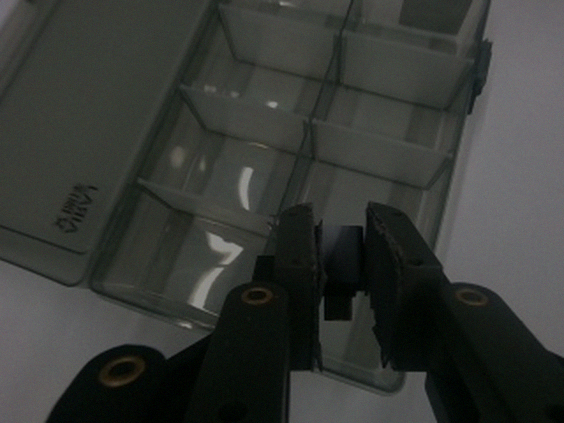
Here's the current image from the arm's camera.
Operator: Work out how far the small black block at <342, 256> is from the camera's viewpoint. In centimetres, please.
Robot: 9.0
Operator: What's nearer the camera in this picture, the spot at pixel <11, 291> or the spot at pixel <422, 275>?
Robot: spot at pixel <422, 275>
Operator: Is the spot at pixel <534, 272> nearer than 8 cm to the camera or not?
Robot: No.
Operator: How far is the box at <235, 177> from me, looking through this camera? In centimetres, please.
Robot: 21.0
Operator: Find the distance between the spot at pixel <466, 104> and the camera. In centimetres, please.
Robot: 16.7
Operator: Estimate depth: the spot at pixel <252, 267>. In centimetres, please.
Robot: 19.8
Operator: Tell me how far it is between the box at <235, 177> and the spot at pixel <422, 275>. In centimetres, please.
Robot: 15.1
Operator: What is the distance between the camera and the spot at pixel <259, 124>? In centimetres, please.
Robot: 18.9
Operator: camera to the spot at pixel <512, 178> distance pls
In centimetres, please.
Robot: 19.6
